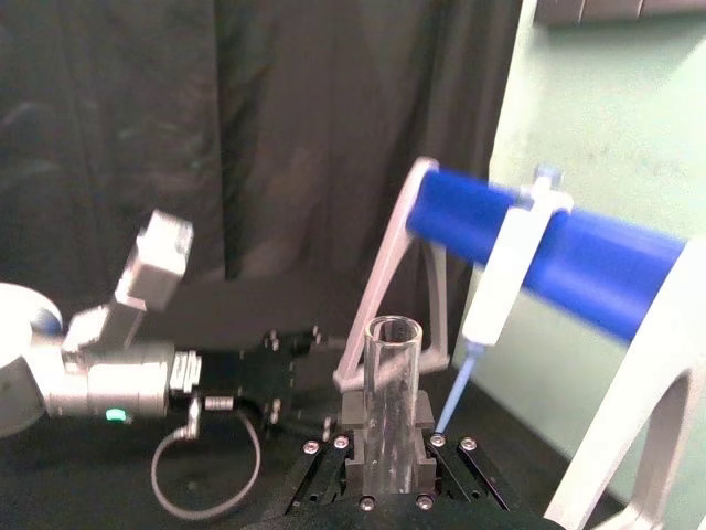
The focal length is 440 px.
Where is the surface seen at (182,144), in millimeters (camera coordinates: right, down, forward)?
(-262, -188, 667)

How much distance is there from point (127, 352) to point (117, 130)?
1.417 feet

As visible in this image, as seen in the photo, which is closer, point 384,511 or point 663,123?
point 384,511

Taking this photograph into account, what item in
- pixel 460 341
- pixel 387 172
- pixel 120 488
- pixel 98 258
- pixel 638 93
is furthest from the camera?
pixel 460 341

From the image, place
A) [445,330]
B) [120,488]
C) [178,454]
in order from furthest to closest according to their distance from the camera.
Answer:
1. [445,330]
2. [178,454]
3. [120,488]

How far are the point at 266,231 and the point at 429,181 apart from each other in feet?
1.372

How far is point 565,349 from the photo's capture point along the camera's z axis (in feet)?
2.578

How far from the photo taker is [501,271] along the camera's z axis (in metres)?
0.326

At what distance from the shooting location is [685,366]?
0.267 metres

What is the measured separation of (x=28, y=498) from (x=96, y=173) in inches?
17.60

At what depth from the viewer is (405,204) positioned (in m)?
0.479

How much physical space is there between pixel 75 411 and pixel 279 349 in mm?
158

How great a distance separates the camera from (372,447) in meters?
0.140

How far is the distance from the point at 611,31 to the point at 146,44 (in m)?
0.683

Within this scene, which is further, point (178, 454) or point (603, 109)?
point (603, 109)

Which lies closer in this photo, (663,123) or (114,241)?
(663,123)

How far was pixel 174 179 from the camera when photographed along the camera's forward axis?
0.684 metres

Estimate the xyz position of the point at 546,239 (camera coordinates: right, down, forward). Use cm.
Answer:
(14.9, -2.1, 33.3)

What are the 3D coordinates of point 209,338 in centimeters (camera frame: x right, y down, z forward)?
(-20.6, 10.4, 62.3)

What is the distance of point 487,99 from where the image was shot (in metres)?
0.792

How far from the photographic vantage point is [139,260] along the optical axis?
0.790 ft

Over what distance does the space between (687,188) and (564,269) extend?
42.9 cm

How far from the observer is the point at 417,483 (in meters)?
0.139
